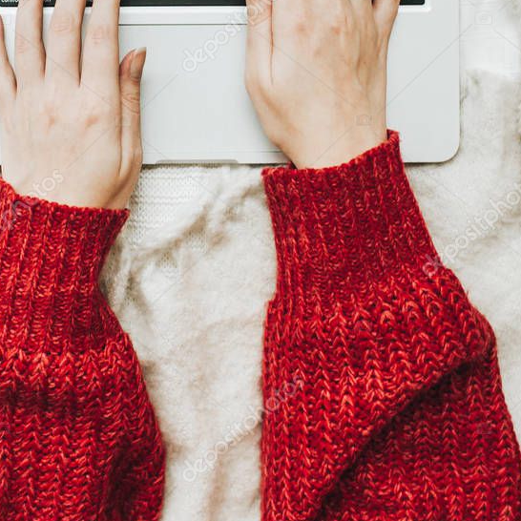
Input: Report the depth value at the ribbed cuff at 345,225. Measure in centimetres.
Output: The depth is 80.3 centimetres.
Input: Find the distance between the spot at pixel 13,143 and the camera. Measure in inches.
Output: Depth: 31.8 inches.
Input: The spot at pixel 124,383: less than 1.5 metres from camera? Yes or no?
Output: Yes.
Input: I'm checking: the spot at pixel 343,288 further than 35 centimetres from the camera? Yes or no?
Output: Yes.
